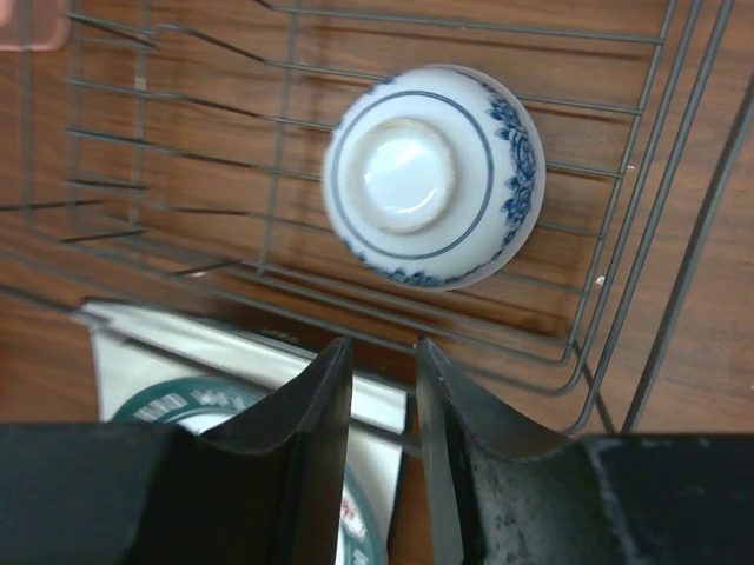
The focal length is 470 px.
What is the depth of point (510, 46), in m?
0.25
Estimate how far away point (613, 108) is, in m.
0.24
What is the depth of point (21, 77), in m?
0.37
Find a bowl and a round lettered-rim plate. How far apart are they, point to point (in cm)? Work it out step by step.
Bowl: at (432, 165), depth ≈ 19.6 cm
Round lettered-rim plate: at (197, 403), depth ≈ 26.9 cm
Gap in the image plane ≈ 17.6 cm
Depth gap = 26.9 - 19.6 = 7.3 cm
Straight-line distance = √(gap in the image plane² + depth gap²) = √(17.6² + 7.3²) = 19.1 cm
